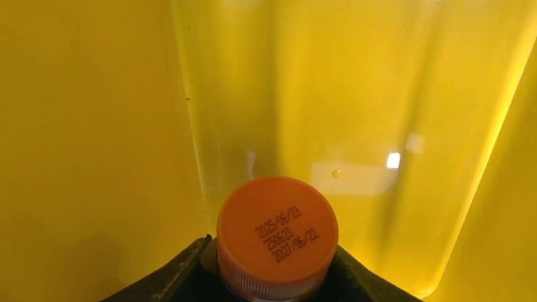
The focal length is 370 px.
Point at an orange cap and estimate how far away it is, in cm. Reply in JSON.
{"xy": [277, 232], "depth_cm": 9.6}
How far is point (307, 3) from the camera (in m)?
0.137
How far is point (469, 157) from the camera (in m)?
0.176
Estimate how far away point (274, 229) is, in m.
0.097
